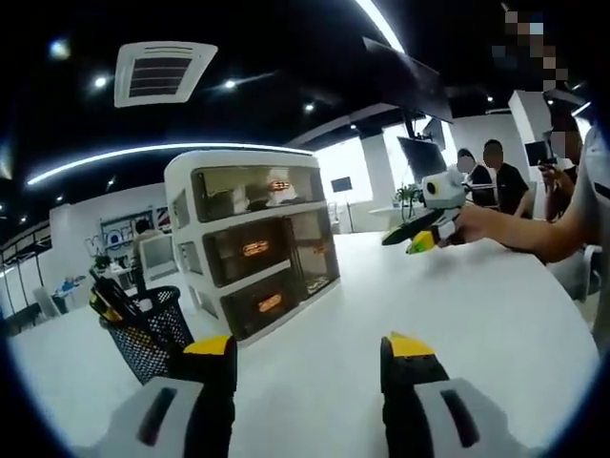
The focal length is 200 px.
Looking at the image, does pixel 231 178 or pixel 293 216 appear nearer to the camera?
pixel 231 178

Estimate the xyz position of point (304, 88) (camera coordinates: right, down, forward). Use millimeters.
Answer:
(-79, -2468, 2583)

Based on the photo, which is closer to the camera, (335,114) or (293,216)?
(293,216)

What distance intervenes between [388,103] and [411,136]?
0.268m

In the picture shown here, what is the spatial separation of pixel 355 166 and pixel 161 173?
4768 mm

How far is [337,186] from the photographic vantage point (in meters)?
4.770

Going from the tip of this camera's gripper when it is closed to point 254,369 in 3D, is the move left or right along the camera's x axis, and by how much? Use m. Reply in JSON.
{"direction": "left", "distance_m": 0.052}

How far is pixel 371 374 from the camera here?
136 millimetres

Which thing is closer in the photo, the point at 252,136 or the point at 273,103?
the point at 273,103

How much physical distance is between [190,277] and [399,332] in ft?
0.995

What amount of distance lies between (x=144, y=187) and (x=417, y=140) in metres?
5.463

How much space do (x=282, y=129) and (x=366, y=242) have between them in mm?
4143

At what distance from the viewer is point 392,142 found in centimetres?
388.7

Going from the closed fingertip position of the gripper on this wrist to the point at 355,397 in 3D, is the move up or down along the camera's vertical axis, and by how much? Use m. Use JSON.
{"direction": "down", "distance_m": 0.068}

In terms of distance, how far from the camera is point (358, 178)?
4555mm

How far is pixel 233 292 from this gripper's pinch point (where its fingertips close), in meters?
0.116

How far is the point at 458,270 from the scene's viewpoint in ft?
0.889

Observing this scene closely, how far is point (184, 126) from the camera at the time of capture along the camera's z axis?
249.3cm

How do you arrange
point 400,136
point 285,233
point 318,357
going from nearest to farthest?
point 318,357 → point 285,233 → point 400,136

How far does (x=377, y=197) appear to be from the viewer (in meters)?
4.350

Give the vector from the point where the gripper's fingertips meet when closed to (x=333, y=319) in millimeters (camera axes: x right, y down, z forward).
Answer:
(33, 50, 118)

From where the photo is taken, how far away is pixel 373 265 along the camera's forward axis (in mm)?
412

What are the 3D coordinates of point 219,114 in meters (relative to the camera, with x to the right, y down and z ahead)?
(-1.498, -2.096, 2.640)

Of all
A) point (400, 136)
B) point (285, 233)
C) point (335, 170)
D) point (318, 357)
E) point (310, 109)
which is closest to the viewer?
point (318, 357)

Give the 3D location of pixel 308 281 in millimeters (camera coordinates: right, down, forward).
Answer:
(-2, 61, 302)

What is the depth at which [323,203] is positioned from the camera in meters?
0.341

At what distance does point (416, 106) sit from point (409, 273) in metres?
0.788
